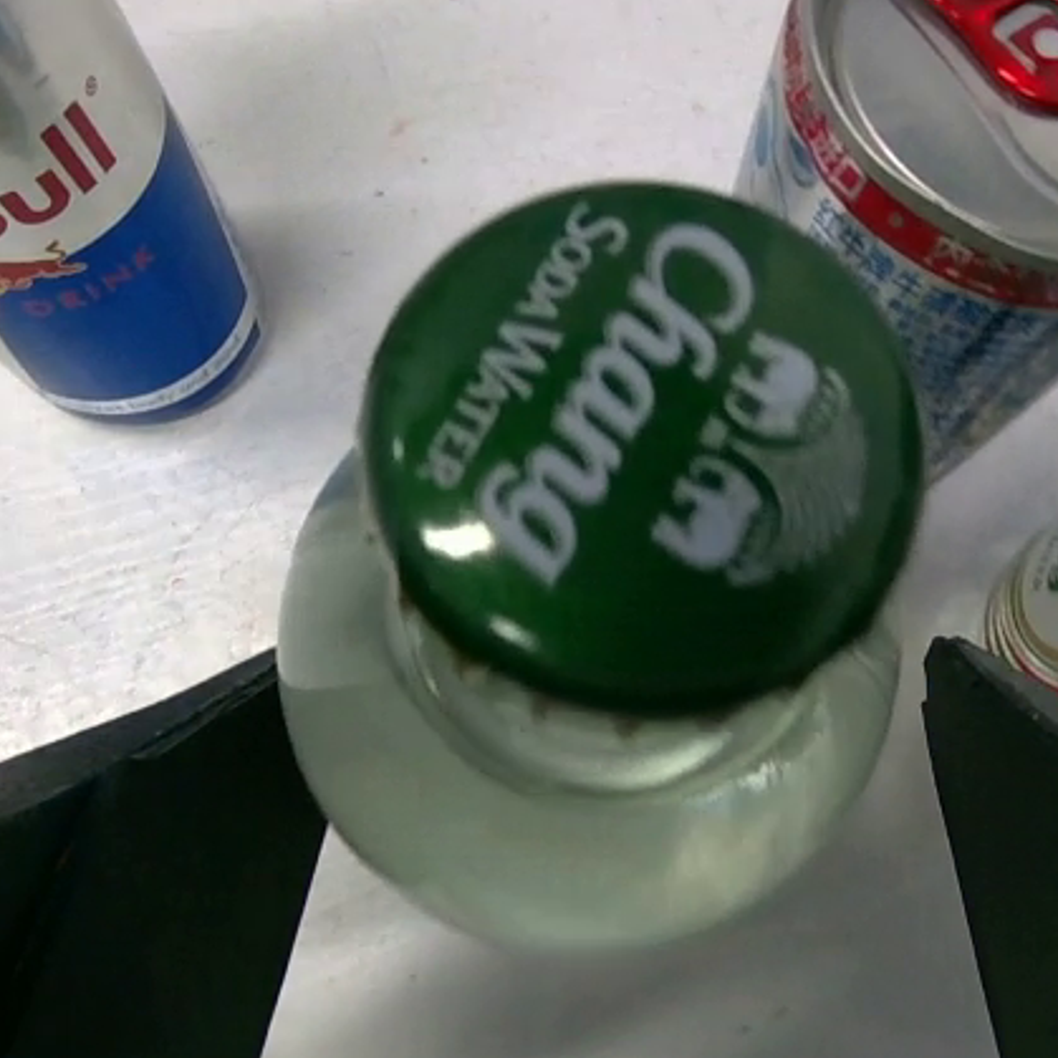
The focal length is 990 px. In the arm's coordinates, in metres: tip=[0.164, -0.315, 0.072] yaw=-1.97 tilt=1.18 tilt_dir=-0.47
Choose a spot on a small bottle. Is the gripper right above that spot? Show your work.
Small bottle: pixel (589, 662)
Going straight down, the gripper lands at: (638, 654)
Offset right in the image ≈ -0.014 m
Offset up in the image ≈ -0.016 m
Image right, in the arm's axes = (cos(yaw), sin(yaw)) = (cos(-1.97), sin(-1.97)) = (-0.389, -0.921)
Image up, in the arm's axes = (-sin(yaw), cos(yaw)) = (0.921, -0.389)
Move = offset right × image right + offset up × image up = -0.014 × (-0.389, -0.921) + (-0.016) × (0.921, -0.389) = (-0.009, 0.019) m
Goal = tip + move = (0.164, -0.315) + (-0.009, 0.019) = (0.155, -0.296) m
Length of the move = √((-0.009)² + 0.019²) = 0.021 m
Lined up (within 0.02 m)? 0.021 ≥ 0.02, so no
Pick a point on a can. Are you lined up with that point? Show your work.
Can: pixel (1021, 124)
Going straight down, the gripper lands at: (638, 654)
Offset right in the image ≈ 0.027 m
Offset up in the image ≈ 0.041 m
Image right, in the arm's axes = (cos(yaw), sin(yaw)) = (cos(-1.97), sin(-1.97)) = (-0.389, -0.921)
Image up, in the arm's axes = (-sin(yaw), cos(yaw)) = (0.921, -0.389)
Move = offset right × image right + offset up × image up = 0.027 × (-0.389, -0.921) + 0.041 × (0.921, -0.389) = (0.027, -0.041) m
Goal = tip + move = (0.164, -0.315) + (0.027, -0.041) = (0.191, -0.356) m
Length of the move = √(0.027² + (-0.041)²) = 0.049 m
Lined up (within 0.02 m)? 0.049 ≥ 0.02, so no
